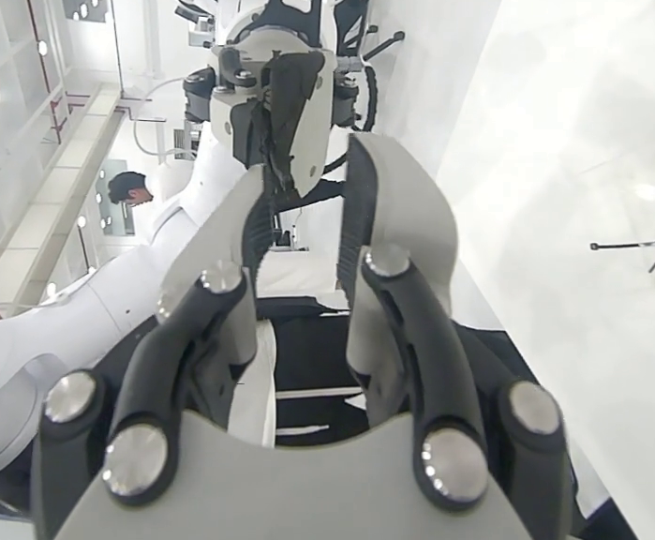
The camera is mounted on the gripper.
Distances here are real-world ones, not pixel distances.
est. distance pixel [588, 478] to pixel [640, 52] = 0.760 m.
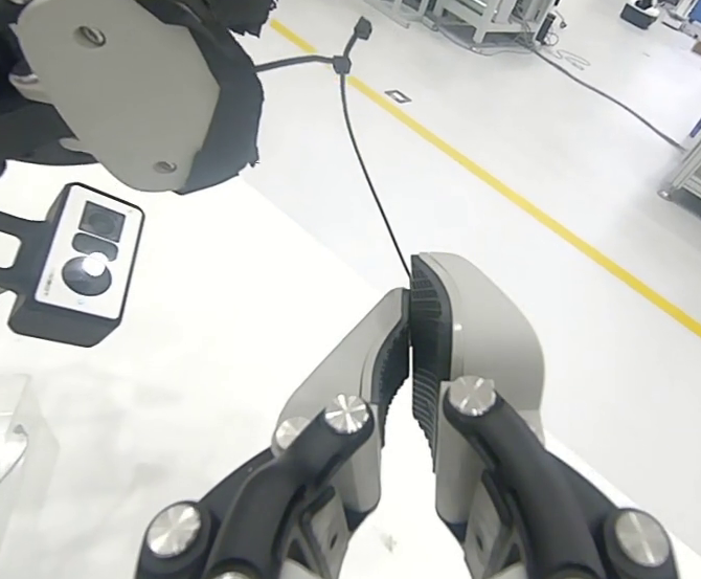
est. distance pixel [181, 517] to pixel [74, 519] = 0.282 m.
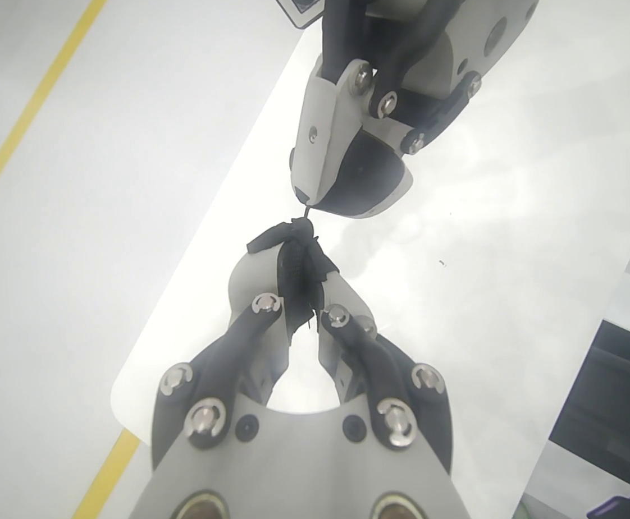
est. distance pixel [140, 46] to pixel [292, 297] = 1.901 m.
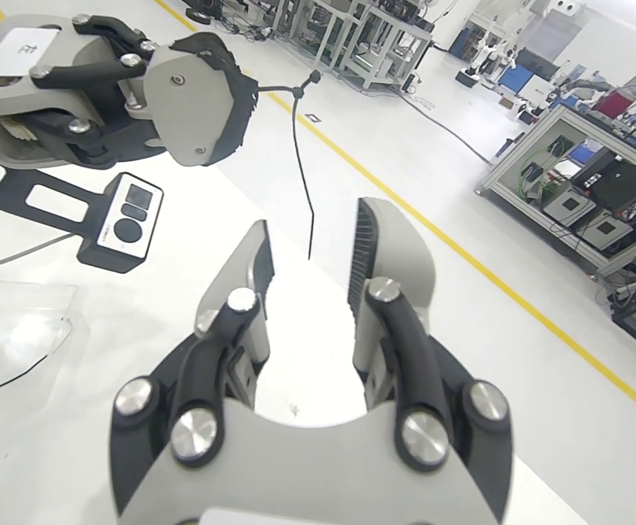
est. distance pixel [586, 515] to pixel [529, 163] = 2.366 m.
